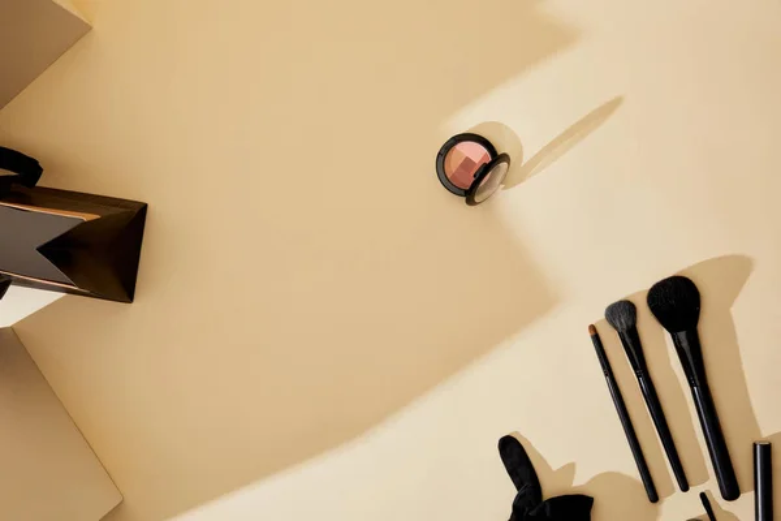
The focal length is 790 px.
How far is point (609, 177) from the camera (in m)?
0.655
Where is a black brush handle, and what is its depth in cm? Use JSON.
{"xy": [625, 420], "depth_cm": 65.8}
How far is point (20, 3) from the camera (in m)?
0.633
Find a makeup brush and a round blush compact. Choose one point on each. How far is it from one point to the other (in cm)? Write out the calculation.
Makeup brush: at (690, 352), depth ≈ 64.4 cm
Round blush compact: at (471, 167), depth ≈ 67.3 cm
Difference in the image plane ≈ 23.2 cm
Depth difference = 67.3 - 64.4 = 2.9 cm
Distance = √(difference in the image plane² + depth difference²) = √(23.2² + 2.9²) = 23.4 cm
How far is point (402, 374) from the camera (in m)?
0.692
